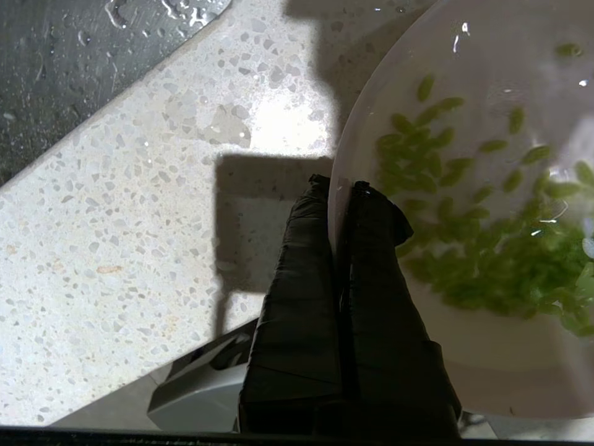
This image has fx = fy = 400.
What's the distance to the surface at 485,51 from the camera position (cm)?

Its depth is about 11.9 cm.

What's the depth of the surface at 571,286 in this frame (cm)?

Depth: 12.9 cm.

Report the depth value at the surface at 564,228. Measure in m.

0.127 m or so.

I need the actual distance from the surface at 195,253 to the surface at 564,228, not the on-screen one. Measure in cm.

The distance is about 12.8 cm.

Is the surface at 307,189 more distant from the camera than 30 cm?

no

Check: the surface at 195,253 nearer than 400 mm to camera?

yes

